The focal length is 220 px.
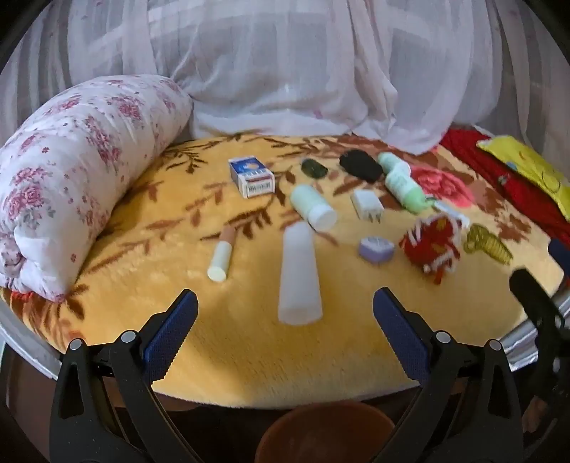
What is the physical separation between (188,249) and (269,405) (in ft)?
0.61

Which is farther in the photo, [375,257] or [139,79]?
[139,79]

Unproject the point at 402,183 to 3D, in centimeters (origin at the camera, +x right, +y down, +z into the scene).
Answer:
(19.5, -8.0, 32.8)

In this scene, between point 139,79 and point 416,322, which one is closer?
point 416,322

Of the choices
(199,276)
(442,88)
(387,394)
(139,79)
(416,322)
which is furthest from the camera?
(442,88)

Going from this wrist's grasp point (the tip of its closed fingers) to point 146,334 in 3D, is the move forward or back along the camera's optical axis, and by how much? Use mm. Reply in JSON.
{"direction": "back", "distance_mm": 65}

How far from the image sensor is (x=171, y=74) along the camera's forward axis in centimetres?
49.8

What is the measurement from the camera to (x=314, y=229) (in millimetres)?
284

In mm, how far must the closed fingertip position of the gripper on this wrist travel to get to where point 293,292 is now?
27

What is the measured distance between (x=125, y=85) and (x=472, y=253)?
2.312 ft

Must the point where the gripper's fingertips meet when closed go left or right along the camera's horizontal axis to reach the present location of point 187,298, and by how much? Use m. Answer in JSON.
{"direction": "left", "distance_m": 0.049}

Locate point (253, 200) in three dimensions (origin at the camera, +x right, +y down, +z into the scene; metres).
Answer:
(-0.051, -0.047, 0.334)

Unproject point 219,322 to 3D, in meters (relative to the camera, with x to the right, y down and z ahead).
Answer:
(-0.055, 0.075, 0.162)

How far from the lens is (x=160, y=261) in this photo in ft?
0.71

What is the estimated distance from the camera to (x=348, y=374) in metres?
0.14

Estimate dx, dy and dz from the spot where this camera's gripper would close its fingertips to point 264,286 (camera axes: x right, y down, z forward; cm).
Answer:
(-2.0, 1.5, 6.2)

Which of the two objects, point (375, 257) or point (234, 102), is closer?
point (375, 257)

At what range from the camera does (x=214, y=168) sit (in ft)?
1.43

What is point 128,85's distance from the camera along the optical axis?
310 mm

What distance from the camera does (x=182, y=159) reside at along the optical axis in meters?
0.48

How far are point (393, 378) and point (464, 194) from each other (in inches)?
17.50

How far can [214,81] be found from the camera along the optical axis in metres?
0.52

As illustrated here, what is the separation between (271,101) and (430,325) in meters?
0.64

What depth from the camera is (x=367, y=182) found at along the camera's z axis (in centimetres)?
38.5

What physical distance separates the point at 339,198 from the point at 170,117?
44.6 cm

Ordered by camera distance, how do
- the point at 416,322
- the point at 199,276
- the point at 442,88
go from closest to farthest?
1. the point at 416,322
2. the point at 199,276
3. the point at 442,88

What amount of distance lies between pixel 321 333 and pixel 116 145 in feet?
1.27
